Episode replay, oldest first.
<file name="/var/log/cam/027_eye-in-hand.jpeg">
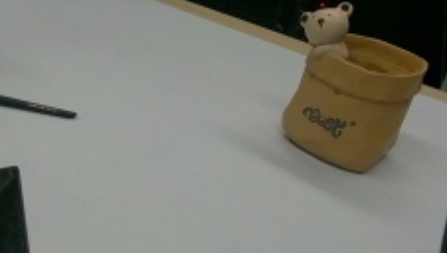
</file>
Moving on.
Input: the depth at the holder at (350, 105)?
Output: The camera is separated from the holder at (350, 105) by 290 mm.
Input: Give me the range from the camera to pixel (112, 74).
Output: The photo places pixel (112, 74) at a depth of 404 mm.
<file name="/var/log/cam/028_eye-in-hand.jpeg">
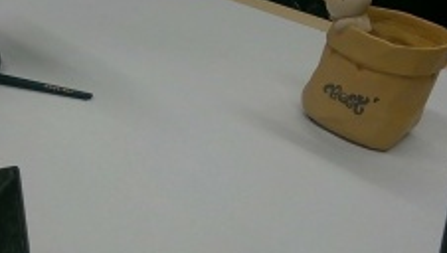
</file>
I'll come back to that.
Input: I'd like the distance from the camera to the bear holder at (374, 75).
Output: From where the picture was taken, the bear holder at (374, 75) is about 281 mm away.
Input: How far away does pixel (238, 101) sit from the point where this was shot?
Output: The range from the camera to pixel (238, 101) is 347 mm.
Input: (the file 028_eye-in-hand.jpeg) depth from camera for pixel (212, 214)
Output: In camera coordinates, pixel (212, 214) has a depth of 236 mm.
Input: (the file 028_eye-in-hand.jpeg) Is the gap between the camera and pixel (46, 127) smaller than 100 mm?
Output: Nope
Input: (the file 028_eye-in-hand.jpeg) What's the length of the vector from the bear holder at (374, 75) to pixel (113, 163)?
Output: Taking depth into account, the bear holder at (374, 75) and pixel (113, 163) are 174 mm apart.
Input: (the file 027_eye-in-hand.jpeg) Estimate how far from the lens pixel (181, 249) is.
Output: From the lens, pixel (181, 249) is about 228 mm away.
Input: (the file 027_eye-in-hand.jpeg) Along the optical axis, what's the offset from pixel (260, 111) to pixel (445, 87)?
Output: Pixel (445, 87) is more remote from the camera than pixel (260, 111) by 1218 mm.
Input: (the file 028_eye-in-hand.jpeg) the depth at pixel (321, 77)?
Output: The camera sees pixel (321, 77) at a depth of 310 mm.
